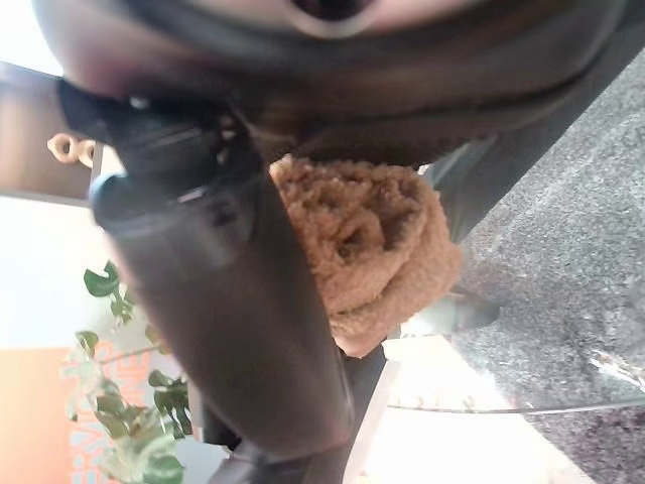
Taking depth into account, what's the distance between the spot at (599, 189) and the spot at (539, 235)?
11.4 centimeters
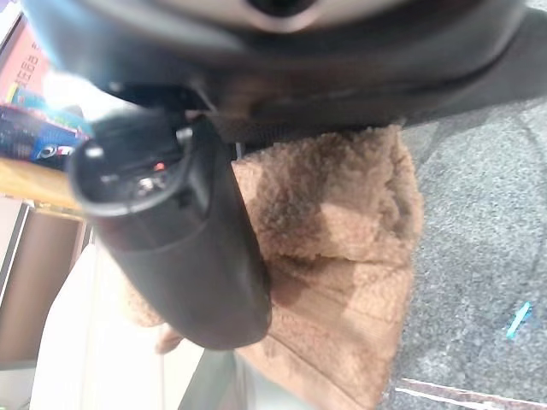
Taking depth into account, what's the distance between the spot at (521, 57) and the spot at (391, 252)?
12.3 centimeters
